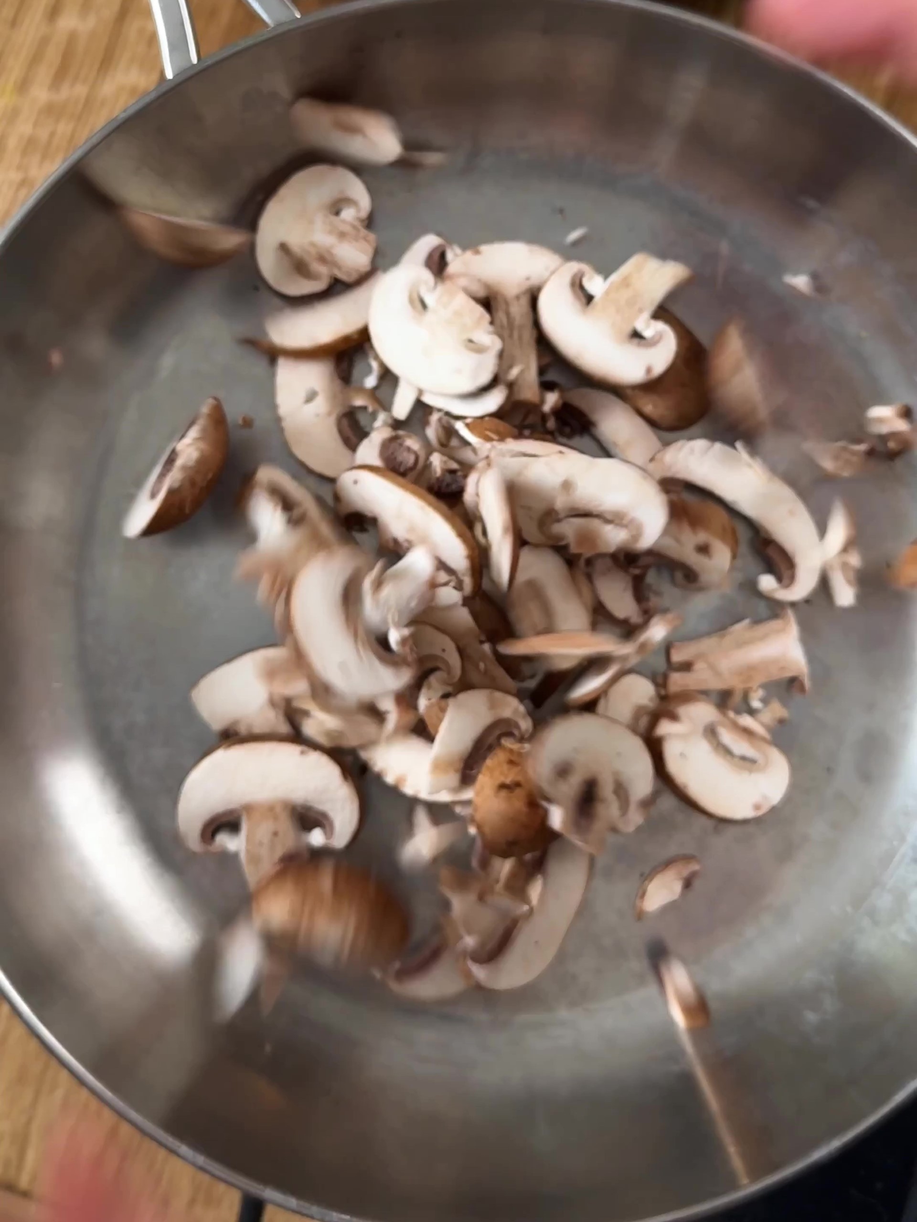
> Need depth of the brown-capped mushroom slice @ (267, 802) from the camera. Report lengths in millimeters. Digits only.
334
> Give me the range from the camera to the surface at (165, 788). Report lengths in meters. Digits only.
0.353
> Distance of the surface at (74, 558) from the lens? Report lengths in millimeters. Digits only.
359
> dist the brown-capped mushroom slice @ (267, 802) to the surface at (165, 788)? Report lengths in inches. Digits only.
1.4
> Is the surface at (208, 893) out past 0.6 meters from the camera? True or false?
False
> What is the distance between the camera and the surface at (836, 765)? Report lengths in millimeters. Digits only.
354
